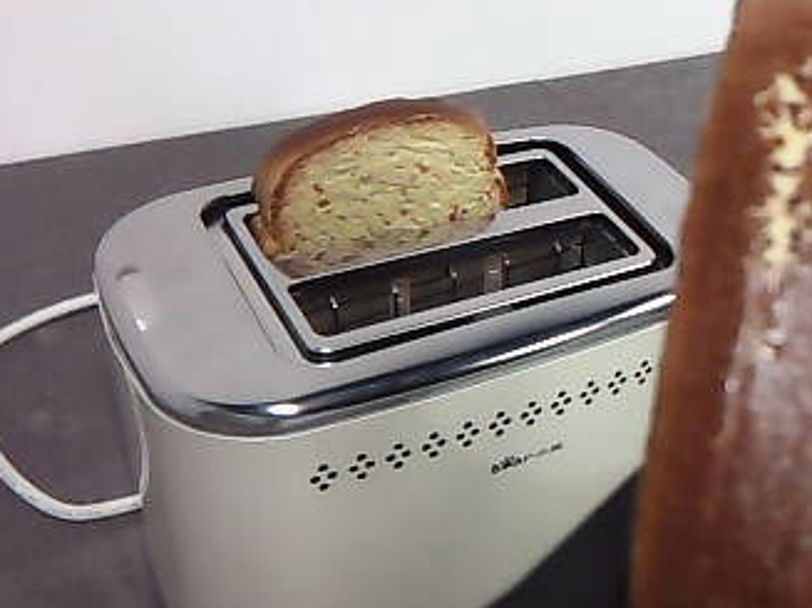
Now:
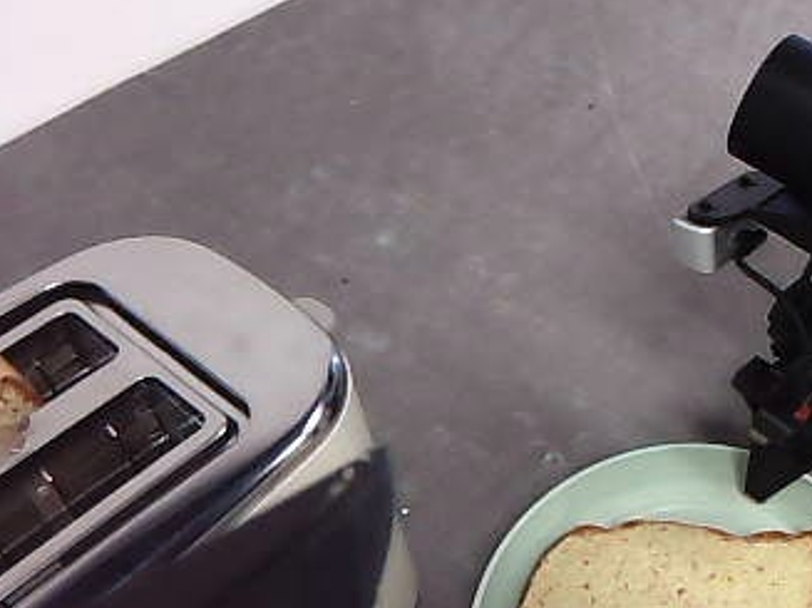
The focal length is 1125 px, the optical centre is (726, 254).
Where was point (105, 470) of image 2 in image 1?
[545, 270]
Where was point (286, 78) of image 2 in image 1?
[648, 113]
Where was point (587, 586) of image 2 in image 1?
out of view
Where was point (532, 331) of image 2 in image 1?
out of view
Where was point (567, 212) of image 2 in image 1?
out of view
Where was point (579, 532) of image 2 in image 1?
out of view
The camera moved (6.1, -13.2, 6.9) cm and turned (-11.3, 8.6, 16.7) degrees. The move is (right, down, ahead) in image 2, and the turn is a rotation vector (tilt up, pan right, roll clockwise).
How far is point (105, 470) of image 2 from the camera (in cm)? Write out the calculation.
In image 1: (545, 270)
Lens distortion: small
Corrected for the turn = (545, 270) rotated by (11.3, -8.6, -16.7) degrees = (345, 125)
Parallax in y = 125 − 470 = -345 px
Pixels from centre = 125 − 254 = -129 px
Depth = (focal length × move down − pixels from centre × move ahead) ÷ parallax = (1125 × (-13.2) − (-129) × 6.9) ÷ (-345) = (-14850 − (-890.1)) ÷ (-345) = -13959.9 ÷ (-345) = 40.5 cm
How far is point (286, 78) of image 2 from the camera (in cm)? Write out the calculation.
In image 1: (648, 113)
Lens distortion: small
Corrected for the turn = (648, 113) rotated by (11.3, -8.6, -16.7) degrees = (396, -68)
Parallax in y = -68 − 78 = -146 px
Pixels from centre = -68 − 254 = -322 px
Depth = (focal length × move down − pixels from centre × move ahead) ÷ parallax = (1125 × (-13.2) − (-322) × 6.9) ÷ (-146) = (-14850 − (-2221.8)) ÷ (-146) = -12628.2 ÷ (-146) = 86.5 cm
